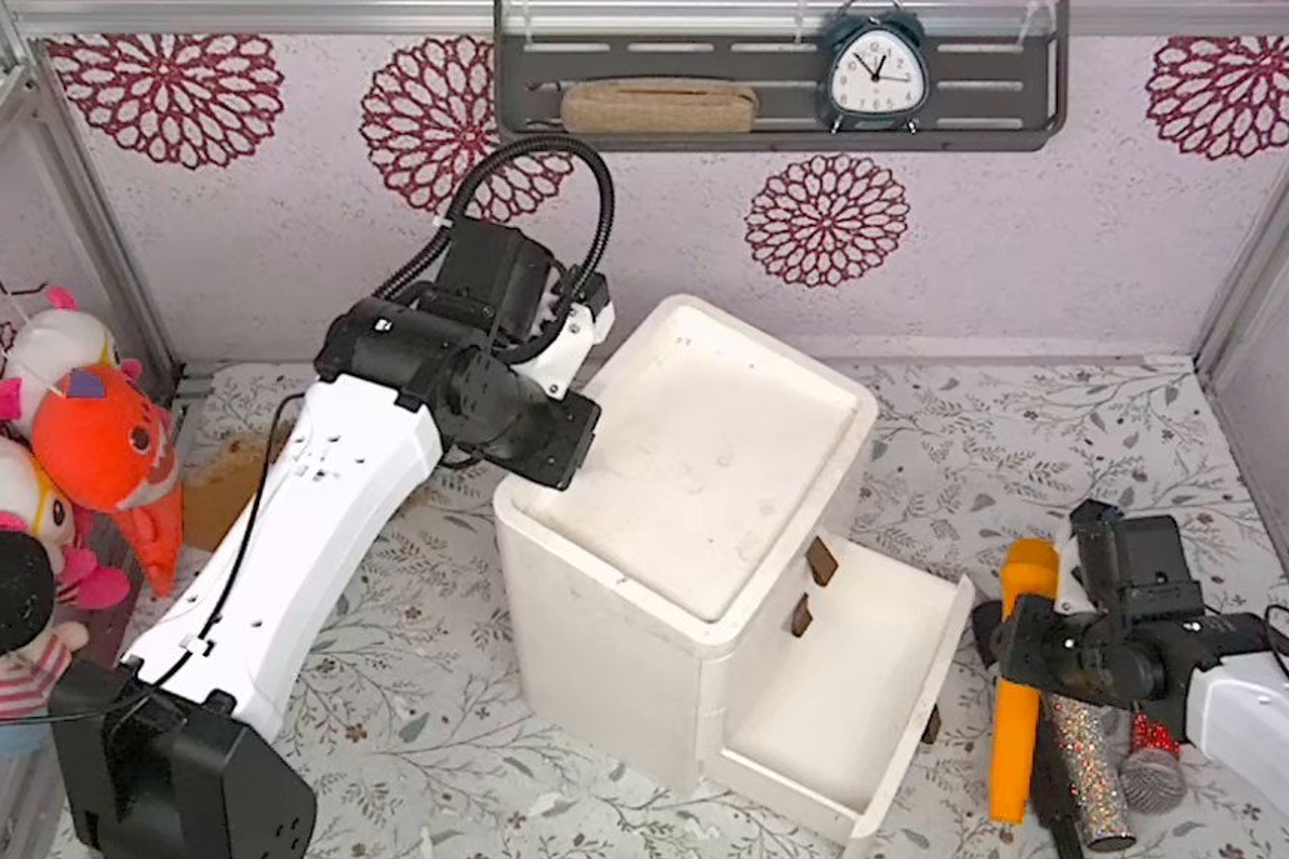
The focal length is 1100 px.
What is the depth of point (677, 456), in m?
0.841
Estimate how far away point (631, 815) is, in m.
0.913
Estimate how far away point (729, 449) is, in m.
0.846
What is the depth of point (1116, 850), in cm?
88.7
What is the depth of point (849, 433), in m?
0.848
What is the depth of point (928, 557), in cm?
108.2
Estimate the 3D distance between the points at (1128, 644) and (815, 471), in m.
0.253
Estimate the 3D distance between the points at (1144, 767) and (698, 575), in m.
0.420
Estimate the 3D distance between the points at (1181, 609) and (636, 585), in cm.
34.9
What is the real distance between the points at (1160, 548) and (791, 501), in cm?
24.8
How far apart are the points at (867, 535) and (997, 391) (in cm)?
25.9
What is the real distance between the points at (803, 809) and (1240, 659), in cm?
34.6
